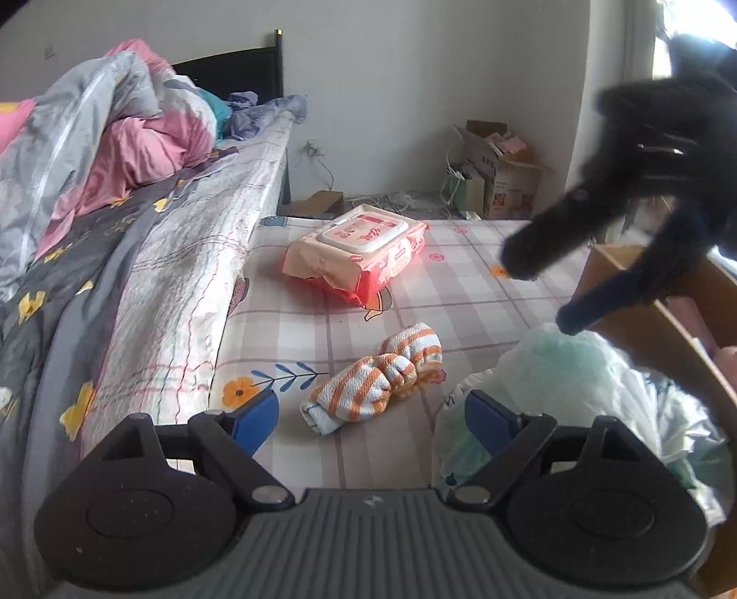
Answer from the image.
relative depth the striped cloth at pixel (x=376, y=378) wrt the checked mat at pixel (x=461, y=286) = -17 cm
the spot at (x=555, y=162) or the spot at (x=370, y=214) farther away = the spot at (x=555, y=162)
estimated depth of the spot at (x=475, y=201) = 169 cm
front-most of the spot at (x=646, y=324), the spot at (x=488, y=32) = the spot at (x=646, y=324)
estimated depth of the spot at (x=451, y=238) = 54 cm
